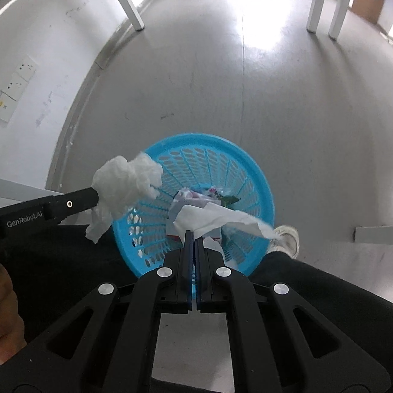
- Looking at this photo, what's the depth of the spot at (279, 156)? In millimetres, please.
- 510 mm
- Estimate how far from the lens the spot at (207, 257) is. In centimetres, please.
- 10.4 cm
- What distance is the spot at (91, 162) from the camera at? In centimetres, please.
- 61.7 cm
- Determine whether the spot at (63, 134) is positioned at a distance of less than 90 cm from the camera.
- yes
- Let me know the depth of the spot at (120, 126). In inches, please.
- 24.4 in
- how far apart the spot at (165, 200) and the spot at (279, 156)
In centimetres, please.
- 35.3 cm
